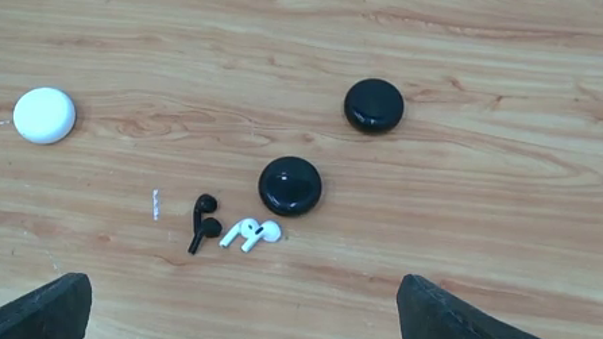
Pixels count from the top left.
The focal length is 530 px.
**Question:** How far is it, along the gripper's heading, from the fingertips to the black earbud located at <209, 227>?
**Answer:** Approximately 17.6 centimeters.

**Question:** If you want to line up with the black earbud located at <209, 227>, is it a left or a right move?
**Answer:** Left.

